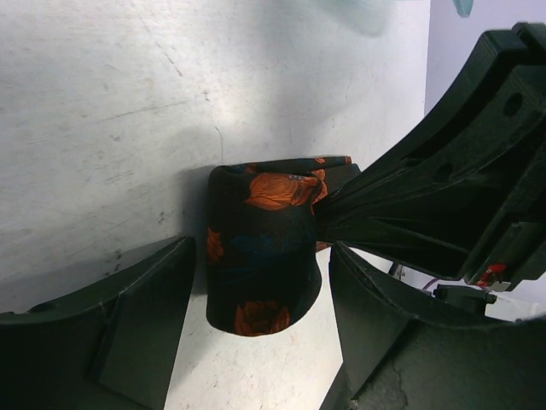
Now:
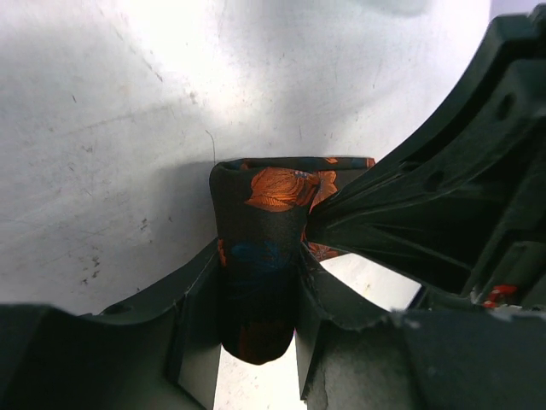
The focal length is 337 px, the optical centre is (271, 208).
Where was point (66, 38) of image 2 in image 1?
[102, 27]
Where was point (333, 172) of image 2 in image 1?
[322, 171]
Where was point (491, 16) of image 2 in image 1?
[429, 43]
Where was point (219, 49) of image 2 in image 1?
[228, 51]
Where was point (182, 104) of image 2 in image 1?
[197, 100]
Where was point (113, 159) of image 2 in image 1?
[137, 150]
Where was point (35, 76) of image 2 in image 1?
[72, 61]
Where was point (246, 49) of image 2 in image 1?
[249, 53]
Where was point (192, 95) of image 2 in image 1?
[205, 92]
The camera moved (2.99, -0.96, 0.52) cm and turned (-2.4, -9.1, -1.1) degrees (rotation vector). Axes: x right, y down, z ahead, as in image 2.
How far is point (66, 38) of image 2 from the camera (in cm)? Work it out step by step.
Same point in image 1: (102, 27)
Lens distortion: small
Without the rotation = (102, 27) rotated by (2.4, 9.1, 1.1) degrees = (165, 18)
Parallax in x = 165 - 66 = 99 px
Pixels from centre = 165 - 271 = -106 px
Depth = (focal length * move right - pixels from centre * move ahead) / parallax = (337 * 2.99 - (-106) * 0.52) / 99 = (1007.63 - (-55.12)) / 99 = 1062.75 / 99 = 10.7 cm
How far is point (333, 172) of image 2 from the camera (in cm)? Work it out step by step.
Same point in image 1: (322, 171)
Lens distortion: small
Without the rotation = (322, 171) rotated by (2.4, 9.1, 1.1) degrees = (380, 156)
Parallax in x = 380 - 333 = 47 px
Pixels from centre = 380 - 271 = 109 px
Depth = (focal length * move right - pixels from centre * move ahead) / parallax = (337 * 2.99 - 109 * 0.52) / 47 = (1007.63 - 56.68) / 47 = 950.95 / 47 = 20.2 cm
